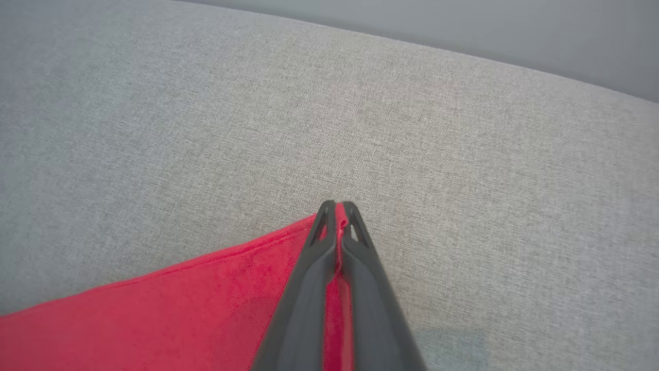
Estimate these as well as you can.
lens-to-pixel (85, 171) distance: 0.189 m
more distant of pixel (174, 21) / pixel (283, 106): pixel (174, 21)
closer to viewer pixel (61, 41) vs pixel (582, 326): pixel (582, 326)
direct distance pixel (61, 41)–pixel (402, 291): 0.392 m
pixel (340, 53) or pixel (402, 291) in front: pixel (402, 291)
